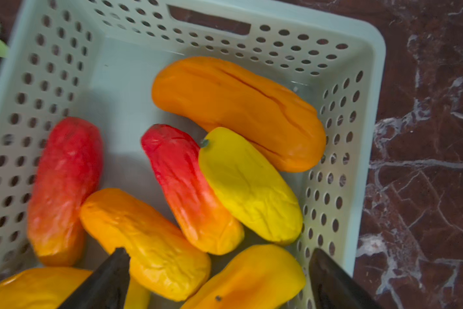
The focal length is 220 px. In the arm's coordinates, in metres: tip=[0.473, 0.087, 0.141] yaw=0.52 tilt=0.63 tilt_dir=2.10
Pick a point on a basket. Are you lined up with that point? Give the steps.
Basket: pixel (215, 1)
Where the gripper would land, going straight down: (219, 217)
Offset right in the image ≈ -0.003 m
Offset up in the image ≈ 0.147 m
Image right, in the arm's axes = (cos(yaw), sin(yaw)) = (cos(0.52), sin(0.52)) = (0.868, 0.497)
Image up, in the arm's axes = (-sin(yaw), cos(yaw)) = (-0.497, 0.868)
Move = offset right × image right + offset up × image up = -0.003 × (0.868, 0.497) + 0.147 × (-0.497, 0.868) = (-0.076, 0.126) m
New position = tip + move = (0.473, 0.087) + (-0.076, 0.126) = (0.397, 0.213) m
Length of the move = √((-0.076)² + 0.126²) = 0.147 m
Lined up (within 0.02 m)? 0.147 ≥ 0.02, so no
